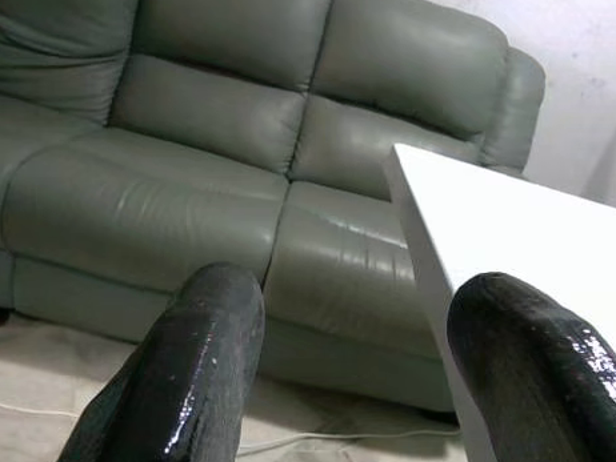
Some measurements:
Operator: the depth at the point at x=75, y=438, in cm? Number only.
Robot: 6.2
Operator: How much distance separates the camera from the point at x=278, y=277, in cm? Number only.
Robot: 102.7
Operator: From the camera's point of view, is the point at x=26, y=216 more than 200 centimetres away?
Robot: No.
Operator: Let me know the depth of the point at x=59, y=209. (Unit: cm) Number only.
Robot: 99.5
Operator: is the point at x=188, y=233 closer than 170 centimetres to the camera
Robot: Yes.
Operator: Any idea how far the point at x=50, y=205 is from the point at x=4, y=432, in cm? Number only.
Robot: 41.8
